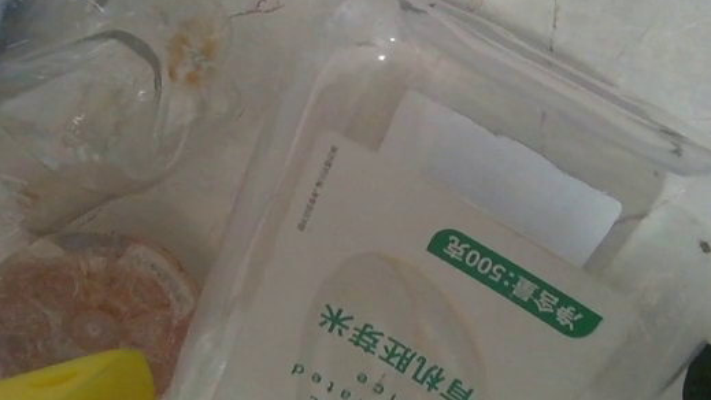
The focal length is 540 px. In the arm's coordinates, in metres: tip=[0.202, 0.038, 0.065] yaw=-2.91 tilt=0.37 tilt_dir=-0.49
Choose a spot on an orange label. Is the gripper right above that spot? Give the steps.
Orange label: pixel (80, 308)
Going straight down, the gripper lands at: (429, 352)
Offset right in the picture: about -0.095 m
Offset up in the picture: about -0.008 m (as if seen from straight overhead; perspective puts the point's pixel above the landing spot)
Picture right, in the arm's axes = (cos(yaw), sin(yaw)) = (cos(-2.91), sin(-2.91)) = (-0.973, -0.230)
Picture up, in the arm's axes = (-sin(yaw), cos(yaw)) = (0.230, -0.973)
Move = offset right * picture right + offset up * picture up = -0.095 * (-0.973, -0.230) + (-0.008) * (0.230, -0.973) = (0.091, 0.030) m
New position = tip + move = (0.202, 0.038) + (0.091, 0.030) = (0.293, 0.068) m
Length of the move = sqrt(0.091^2 + 0.030^2) = 0.096 m
Lined up (within 0.02 m)? 0.096 >= 0.02, so no
